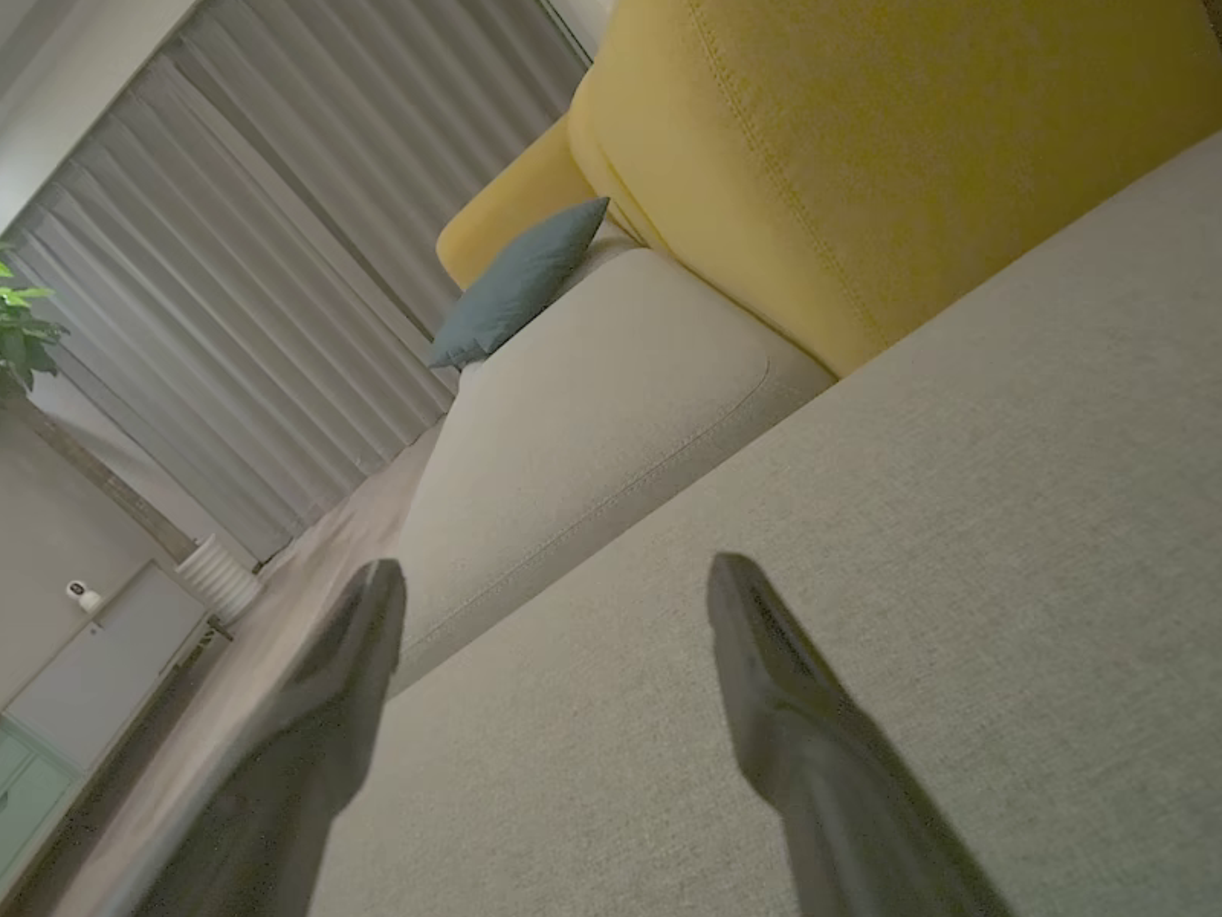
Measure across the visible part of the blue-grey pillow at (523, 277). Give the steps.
True size ≈ 52.9 cm
Opposite edges: (443, 366), (596, 199)
Size in pixels = sqrt((596 - 443)^2 + (366 - 199)^2) = 226 px
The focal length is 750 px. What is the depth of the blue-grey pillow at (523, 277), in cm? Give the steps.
Depth = focal length * true size / size in pixels = 750 * 52.9 / 226 = 175.6 cm
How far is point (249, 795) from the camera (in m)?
0.071
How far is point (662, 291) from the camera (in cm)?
108.4
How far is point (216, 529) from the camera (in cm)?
424.3
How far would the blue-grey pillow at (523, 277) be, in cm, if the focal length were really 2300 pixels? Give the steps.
Depth = focal length * true size / size in pixels = 2300 * 52.9 / 226 = 538.4 cm
